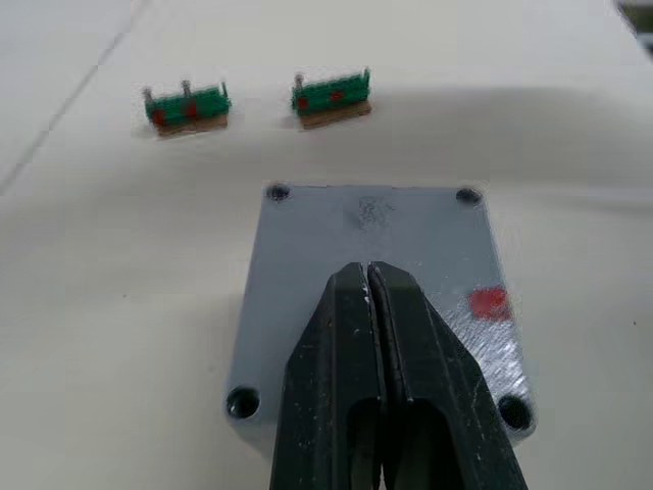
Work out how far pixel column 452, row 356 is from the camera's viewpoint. 65 millimeters
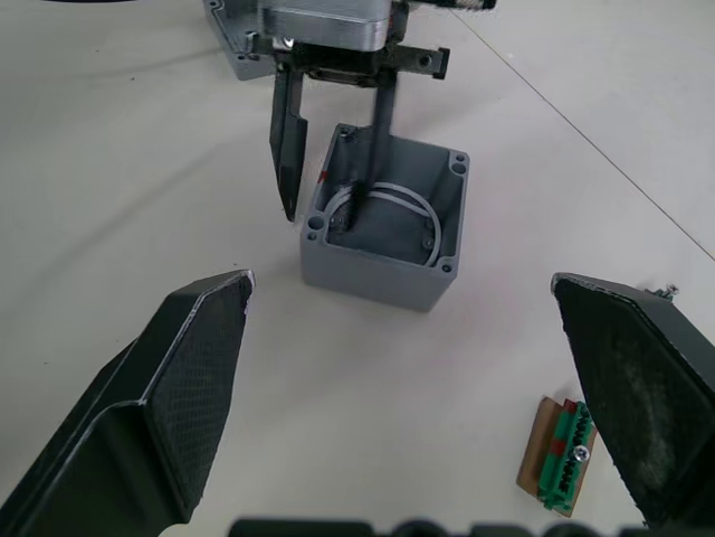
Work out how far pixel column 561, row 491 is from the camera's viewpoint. 177 millimeters
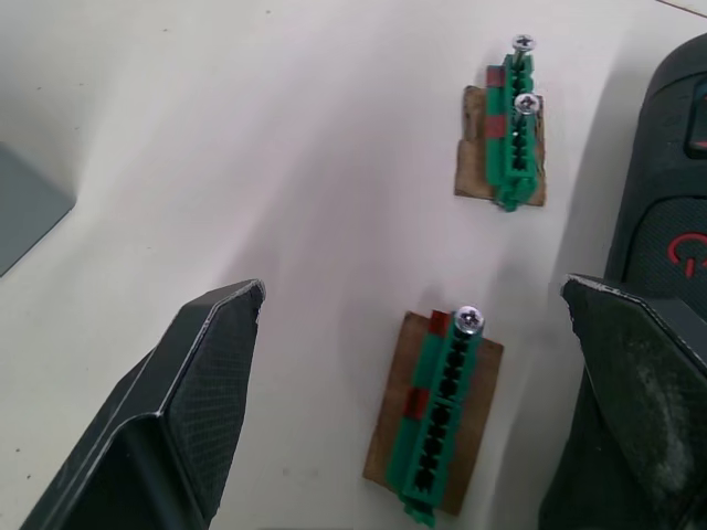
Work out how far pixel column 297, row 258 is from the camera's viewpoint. 118 millimeters
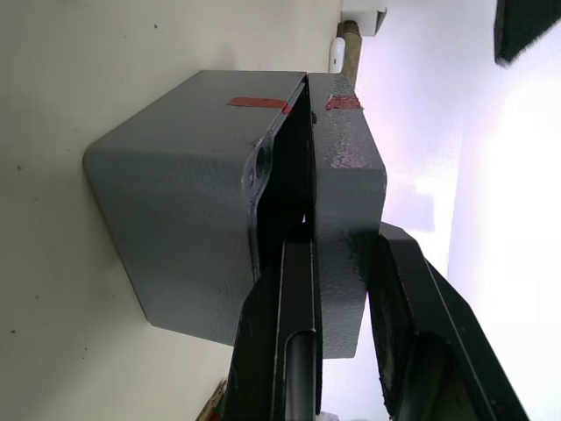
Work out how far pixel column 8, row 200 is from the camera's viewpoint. 61 millimeters
